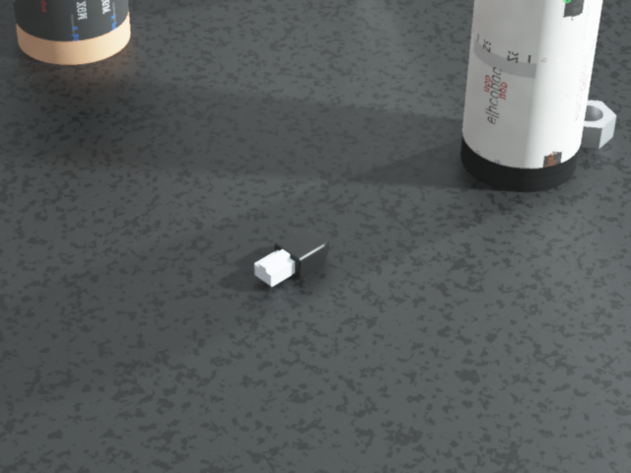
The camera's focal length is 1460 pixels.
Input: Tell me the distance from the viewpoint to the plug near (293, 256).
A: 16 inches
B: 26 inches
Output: B
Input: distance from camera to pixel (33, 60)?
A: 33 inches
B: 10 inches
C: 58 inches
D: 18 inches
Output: A
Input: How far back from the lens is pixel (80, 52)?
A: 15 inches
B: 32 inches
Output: B
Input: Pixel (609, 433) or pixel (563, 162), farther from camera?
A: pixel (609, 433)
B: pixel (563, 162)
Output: B
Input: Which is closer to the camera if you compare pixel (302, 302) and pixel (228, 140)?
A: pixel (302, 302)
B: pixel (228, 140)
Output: A
